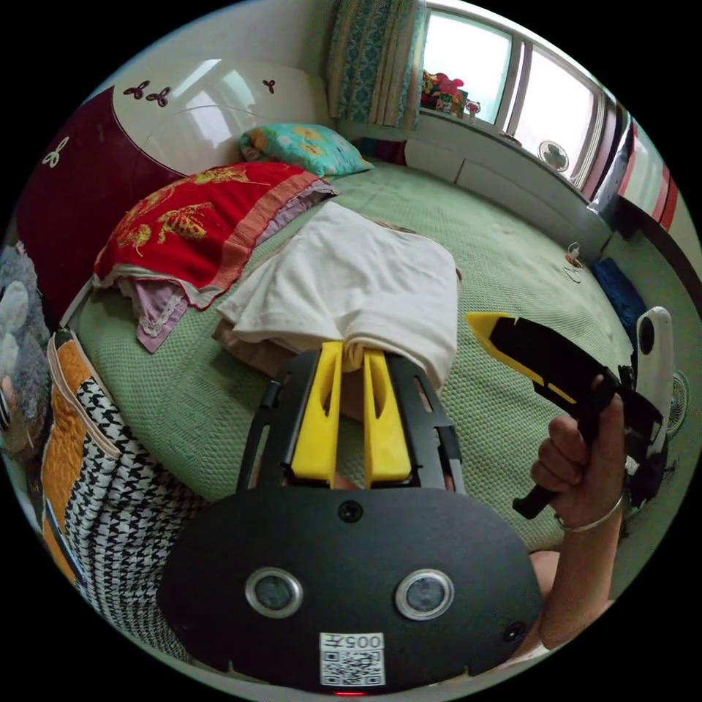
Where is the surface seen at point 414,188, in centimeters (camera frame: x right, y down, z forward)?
(30.9, -86.4, 83.8)

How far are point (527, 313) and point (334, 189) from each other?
758mm

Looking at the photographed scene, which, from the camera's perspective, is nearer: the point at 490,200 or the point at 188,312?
the point at 188,312

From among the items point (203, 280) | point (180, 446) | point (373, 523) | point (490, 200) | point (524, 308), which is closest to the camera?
point (373, 523)

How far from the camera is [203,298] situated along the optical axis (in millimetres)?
307

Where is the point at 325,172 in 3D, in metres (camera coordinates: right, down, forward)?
(-0.117, -0.714, 0.613)

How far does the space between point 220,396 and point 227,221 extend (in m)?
0.382

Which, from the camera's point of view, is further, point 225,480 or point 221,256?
point 221,256

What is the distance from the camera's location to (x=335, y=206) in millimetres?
349

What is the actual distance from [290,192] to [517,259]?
800 millimetres

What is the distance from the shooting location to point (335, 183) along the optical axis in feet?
2.349

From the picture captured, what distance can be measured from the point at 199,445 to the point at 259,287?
0.739ft

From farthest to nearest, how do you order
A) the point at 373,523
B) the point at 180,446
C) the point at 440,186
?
the point at 440,186, the point at 180,446, the point at 373,523

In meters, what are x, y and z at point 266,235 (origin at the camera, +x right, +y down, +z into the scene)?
(-0.222, -0.297, 0.435)

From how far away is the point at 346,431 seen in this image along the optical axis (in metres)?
0.252

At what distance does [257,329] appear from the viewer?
0.221 m

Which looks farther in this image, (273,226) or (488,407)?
(273,226)

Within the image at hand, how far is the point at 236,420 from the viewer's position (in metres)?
0.233

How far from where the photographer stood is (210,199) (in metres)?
0.316

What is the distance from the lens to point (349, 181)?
754mm

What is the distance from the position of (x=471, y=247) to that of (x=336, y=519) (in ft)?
2.295

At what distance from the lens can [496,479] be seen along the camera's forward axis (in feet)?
0.757

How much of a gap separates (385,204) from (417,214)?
0.123 metres
